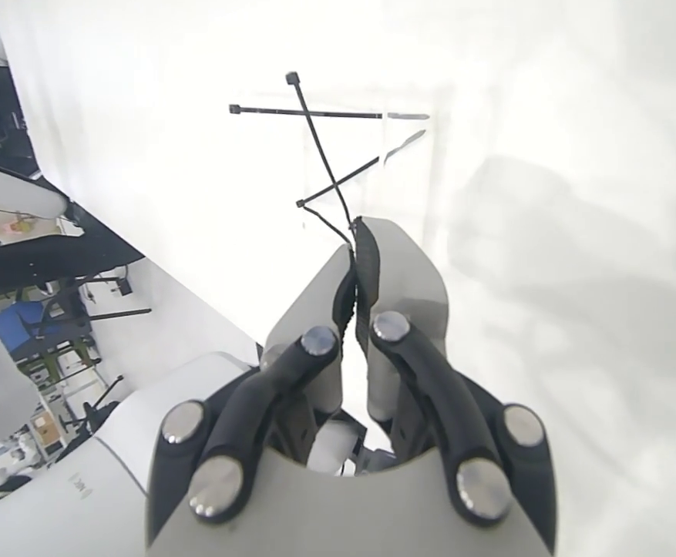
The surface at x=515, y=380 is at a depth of 17.3 centimetres.
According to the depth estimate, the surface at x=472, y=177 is 15.0 centimetres from the camera.
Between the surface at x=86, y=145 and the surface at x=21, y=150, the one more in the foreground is the surface at x=86, y=145.
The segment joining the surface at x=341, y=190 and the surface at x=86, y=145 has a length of 42.7 centimetres.
